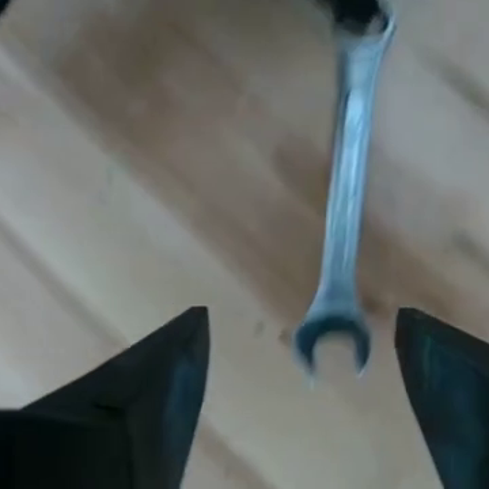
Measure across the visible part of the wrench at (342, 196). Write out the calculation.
Physical size: about 10.5 cm
Edge pixels: (332, 333), (355, 31)
Size in the image = sqrt((355 - 332)^2 + (333 - 31)^2) = 303 px
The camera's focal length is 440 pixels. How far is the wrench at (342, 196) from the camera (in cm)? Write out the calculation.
Depth = focal length * physical size / size in the image = 440 * 10.5 / 303 = 15.2 cm
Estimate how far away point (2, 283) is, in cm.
17.1
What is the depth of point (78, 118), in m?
0.160
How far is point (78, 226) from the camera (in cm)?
16.5
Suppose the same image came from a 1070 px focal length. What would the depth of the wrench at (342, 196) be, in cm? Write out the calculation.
Depth = focal length * physical size / size in the image = 1070 * 10.5 / 303 = 37.1 cm
